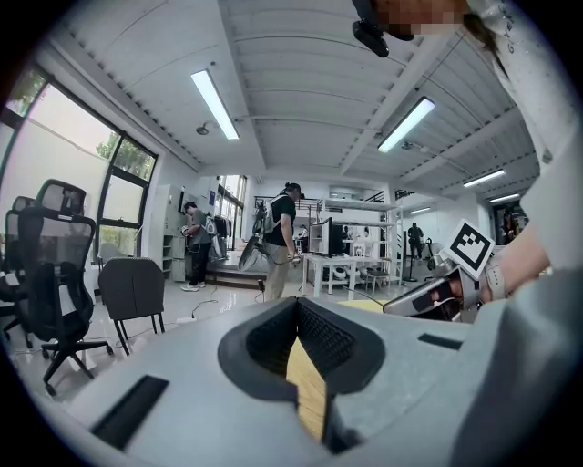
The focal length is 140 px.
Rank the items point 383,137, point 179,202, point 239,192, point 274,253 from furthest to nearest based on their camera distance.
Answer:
point 239,192 → point 179,202 → point 383,137 → point 274,253

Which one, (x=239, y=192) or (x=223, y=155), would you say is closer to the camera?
(x=223, y=155)

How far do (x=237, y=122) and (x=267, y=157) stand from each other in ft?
3.785

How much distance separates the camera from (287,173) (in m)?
3.204

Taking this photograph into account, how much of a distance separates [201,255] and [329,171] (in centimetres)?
332.8

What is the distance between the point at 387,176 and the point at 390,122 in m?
1.972

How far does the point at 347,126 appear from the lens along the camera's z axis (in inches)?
73.36

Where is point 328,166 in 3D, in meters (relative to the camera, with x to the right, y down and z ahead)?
(0.890, -1.638, 3.220)

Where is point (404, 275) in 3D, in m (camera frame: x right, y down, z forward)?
(3.162, 1.260, 3.162)

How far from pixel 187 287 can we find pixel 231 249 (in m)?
3.363

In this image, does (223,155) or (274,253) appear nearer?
(274,253)

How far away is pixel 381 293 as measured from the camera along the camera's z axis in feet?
7.159

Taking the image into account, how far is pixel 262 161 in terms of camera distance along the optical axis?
2791 millimetres

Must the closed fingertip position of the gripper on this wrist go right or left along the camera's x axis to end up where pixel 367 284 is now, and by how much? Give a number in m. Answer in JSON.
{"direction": "right", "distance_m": 1.587}

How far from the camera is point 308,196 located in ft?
15.132

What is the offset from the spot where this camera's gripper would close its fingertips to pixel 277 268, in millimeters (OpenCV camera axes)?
(-184, 366, 1401)

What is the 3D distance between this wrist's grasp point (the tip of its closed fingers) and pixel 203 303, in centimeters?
213.5

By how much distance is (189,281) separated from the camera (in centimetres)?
222.0

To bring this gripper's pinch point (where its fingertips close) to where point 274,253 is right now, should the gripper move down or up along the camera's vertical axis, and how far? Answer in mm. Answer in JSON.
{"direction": "down", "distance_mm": 189}

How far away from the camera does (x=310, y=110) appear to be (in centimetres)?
163.4

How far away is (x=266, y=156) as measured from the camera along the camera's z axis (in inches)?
114.15

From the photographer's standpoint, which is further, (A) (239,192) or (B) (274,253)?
(A) (239,192)

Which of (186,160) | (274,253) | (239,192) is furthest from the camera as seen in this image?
(239,192)

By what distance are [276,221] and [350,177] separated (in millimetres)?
2621

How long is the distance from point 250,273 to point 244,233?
220.4 cm

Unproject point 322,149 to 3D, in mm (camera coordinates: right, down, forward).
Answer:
(599, -1705, 2570)

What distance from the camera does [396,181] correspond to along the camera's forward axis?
3.208 metres
